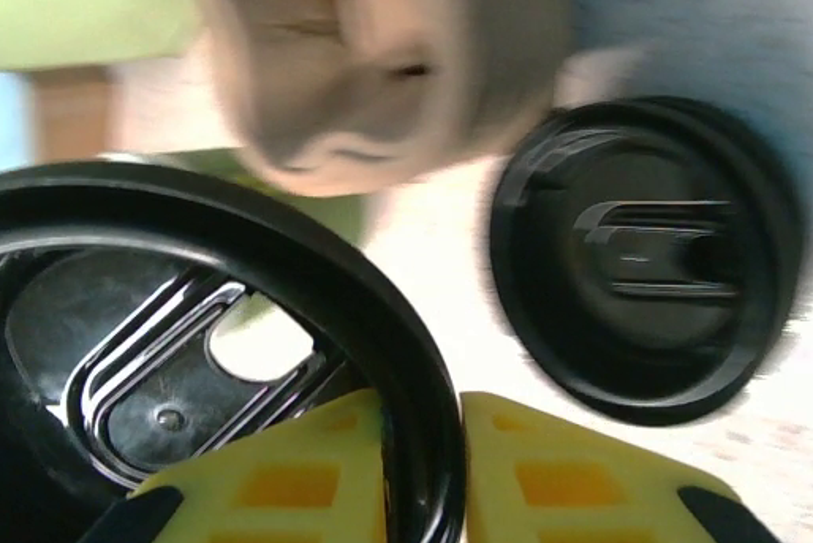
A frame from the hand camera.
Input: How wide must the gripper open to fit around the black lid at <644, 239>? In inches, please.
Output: about 3.4 in
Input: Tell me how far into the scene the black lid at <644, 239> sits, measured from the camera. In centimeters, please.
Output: about 17.8 cm
